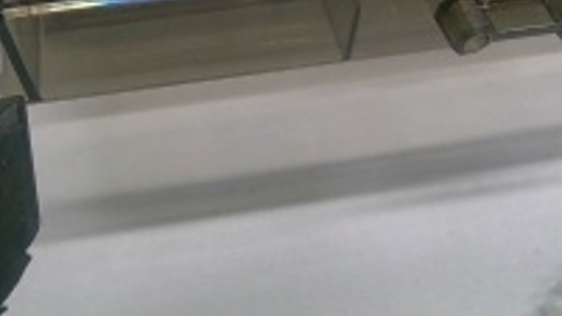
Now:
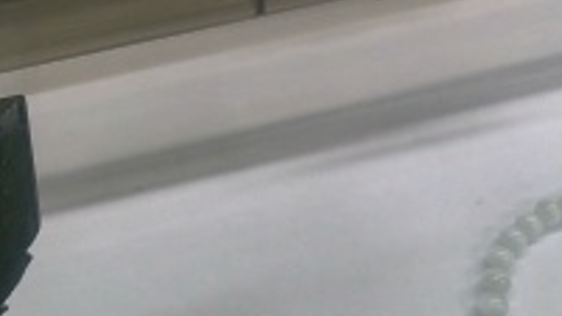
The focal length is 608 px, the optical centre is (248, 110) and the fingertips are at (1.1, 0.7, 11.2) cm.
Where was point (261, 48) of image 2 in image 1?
[333, 89]
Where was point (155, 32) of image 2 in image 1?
[247, 68]
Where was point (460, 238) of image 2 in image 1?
[518, 284]
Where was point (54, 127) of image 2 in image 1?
[134, 148]
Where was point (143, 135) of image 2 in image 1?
[219, 162]
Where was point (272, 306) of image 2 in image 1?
out of view
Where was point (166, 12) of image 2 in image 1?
[260, 51]
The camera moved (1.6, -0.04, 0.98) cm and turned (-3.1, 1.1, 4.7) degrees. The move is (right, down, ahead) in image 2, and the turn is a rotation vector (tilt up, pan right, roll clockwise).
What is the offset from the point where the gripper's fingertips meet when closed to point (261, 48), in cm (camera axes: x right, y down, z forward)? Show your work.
In image 1: (333, 89)
Lens distortion: small
Without the rotation = (333, 89) rotated by (3.1, -1.1, -4.7) degrees = (318, 50)
Disparity in x = 318 - 261 = 57 px
Pixels from centre = 318 - 248 = 70 px
Depth = (focal length * move right - pixels from centre * move ahead) / disparity = (608 * 1.6 - 70 * 0.98) / 57 = (972.8 - 68.6) / 57 = 904.2 / 57 = 15.9 cm
Right of the camera = (x - centre x) * depth / focal length = (261 - 248) * 15.9 / 608 = 0.3 cm
Down from the camera = (y - centre y) * depth / focal length = (48 - 110) * 15.9 / 608 = -1.6 cm
Offset = (right, down, depth) - fingertips = (0.3, -1.6, 15.9) - (1.1, 0.7, 11.2) = (-0.8, -2.3, 4.7) cm
Would closing now pinch that exact spot? no
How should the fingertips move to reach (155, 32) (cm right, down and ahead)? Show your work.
In image 1: (247, 68)
Lens distortion: small
Without the rotation = (247, 68) rotated by (3.1, -1.1, -4.7) degrees = (230, 36)
Disparity in x = 230 - 155 = 75 px
Pixels from centre = 230 - 248 = -18 px
Depth = (focal length * move right - pixels from centre * move ahead) / disparity = (608 * 1.6 - (-18) * 0.98) / 75 = (972.8 - (-17.64)) / 75 = 990.44 / 75 = 13.2 cm
Right of the camera = (x - centre x) * depth / focal length = (155 - 248) * 13.2 / 608 = -2.0 cm
Down from the camera = (y - centre y) * depth / focal length = (32 - 110) * 13.2 / 608 = -1.7 cm
Offset = (right, down, depth) - fingertips = (-2.0, -1.7, 13.2) - (1.1, 0.7, 11.2) = (-3.1, -2.4, 2.0) cm
Would closing now pinch that exact spot? no
